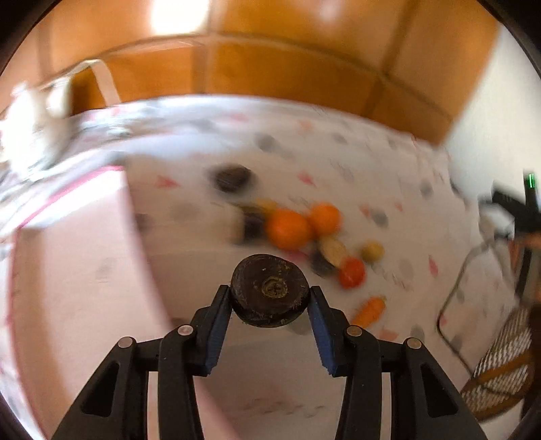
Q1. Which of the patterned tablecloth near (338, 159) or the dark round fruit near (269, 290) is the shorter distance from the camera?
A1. That would be the dark round fruit.

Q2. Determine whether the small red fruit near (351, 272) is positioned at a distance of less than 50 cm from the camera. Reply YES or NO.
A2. YES

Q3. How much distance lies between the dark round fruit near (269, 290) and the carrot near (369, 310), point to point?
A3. Straight line: 12.5 cm.

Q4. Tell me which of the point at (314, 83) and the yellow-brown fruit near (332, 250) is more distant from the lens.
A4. I think the point at (314, 83).

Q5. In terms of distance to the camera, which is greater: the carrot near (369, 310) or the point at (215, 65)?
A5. That's the point at (215, 65).

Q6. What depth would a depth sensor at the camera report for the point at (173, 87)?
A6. Around 30.1 cm.

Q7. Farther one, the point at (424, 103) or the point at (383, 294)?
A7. That's the point at (424, 103).

